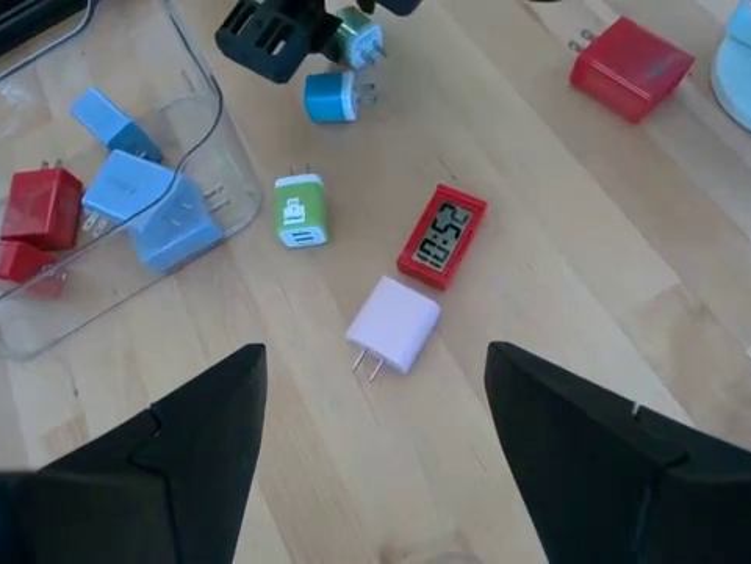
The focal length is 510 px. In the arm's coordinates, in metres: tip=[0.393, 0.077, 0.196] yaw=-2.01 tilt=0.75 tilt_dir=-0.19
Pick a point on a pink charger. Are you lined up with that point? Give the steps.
Pink charger: pixel (393, 323)
Going straight down, the gripper lands at: (432, 432)
Offset right in the image: about -0.017 m
Offset up in the image: about 0.060 m
Image right, in the arm's axes = (cos(yaw), sin(yaw)) = (cos(-2.01), sin(-2.01)) = (-0.425, -0.905)
Image up, in the arm's axes = (-sin(yaw), cos(yaw)) = (0.905, -0.425)
Move = offset right * image right + offset up * image up = -0.017 * (-0.425, -0.905) + 0.060 * (0.905, -0.425) = (0.062, -0.010) m
Goal = tip + move = (0.393, 0.077) + (0.062, -0.010) = (0.455, 0.067) m
Distance to move = sqrt(0.062^2 + (-0.010)^2) = 0.063 m
Lined up (within 0.02 m)? 0.063 >= 0.02, so no
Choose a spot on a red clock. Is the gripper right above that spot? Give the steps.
Red clock: pixel (432, 256)
Going straight down, the gripper lands at: (432, 432)
Offset right in the image: about 0.008 m
Offset up in the image: about 0.107 m
Image right, in the arm's axes = (cos(yaw), sin(yaw)) = (cos(-2.01), sin(-2.01)) = (-0.425, -0.905)
Image up, in the arm's axes = (-sin(yaw), cos(yaw)) = (0.905, -0.425)
Move = offset right * image right + offset up * image up = 0.008 * (-0.425, -0.905) + 0.107 * (0.905, -0.425) = (0.093, -0.053) m
Goal = tip + move = (0.393, 0.077) + (0.093, -0.053) = (0.486, 0.024) m
Distance to move = sqrt(0.093^2 + (-0.053)^2) = 0.107 m
Lined up (within 0.02 m)? 0.107 >= 0.02, so no
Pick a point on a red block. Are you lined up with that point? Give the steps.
Red block: pixel (629, 69)
Going straight down, the gripper lands at: (432, 432)
Offset right in the image: about 0.142 m
Offset up in the image: about 0.218 m
Image right, in the arm's axes = (cos(yaw), sin(yaw)) = (cos(-2.01), sin(-2.01)) = (-0.425, -0.905)
Image up, in the arm's axes = (-sin(yaw), cos(yaw)) = (0.905, -0.425)
Move = offset right * image right + offset up * image up = 0.142 * (-0.425, -0.905) + 0.218 * (0.905, -0.425) = (0.137, -0.221) m
Goal = tip + move = (0.393, 0.077) + (0.137, -0.221) = (0.530, -0.144) m
Distance to move = sqrt(0.137^2 + (-0.221)^2) = 0.260 m
Lined up (within 0.02 m)? 0.260 >= 0.02, so no
